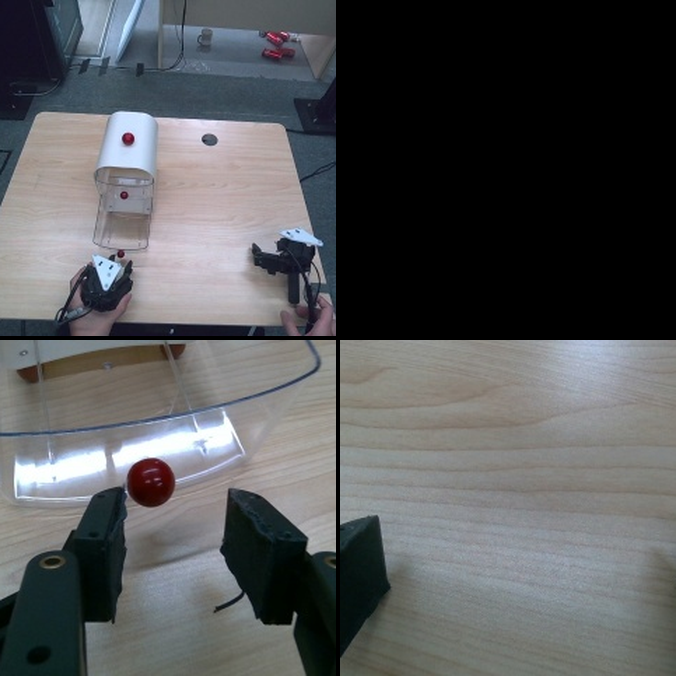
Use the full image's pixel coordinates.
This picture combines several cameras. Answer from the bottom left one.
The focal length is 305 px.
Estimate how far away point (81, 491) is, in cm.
14.9
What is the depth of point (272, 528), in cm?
7.6
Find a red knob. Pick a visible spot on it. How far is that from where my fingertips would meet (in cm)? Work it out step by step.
Where the fingertips would meet: at (173, 513), depth ≈ 11.2 cm
Red knob: at (150, 480), depth ≈ 10.0 cm
Forward = object depth - fingertip depth = 10.0 - 11.2 = -1.2 cm
Right of the fingertips ≈ -0.8 cm
Down from the fingertips ≈ -1.1 cm
Straight-line distance = sqrt(forward^2 + right^2 + down^2) = sqrt((-1.2)^2 + (-0.8)^2 + (-1.1)^2) = 1.8 cm
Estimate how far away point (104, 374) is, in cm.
20.0
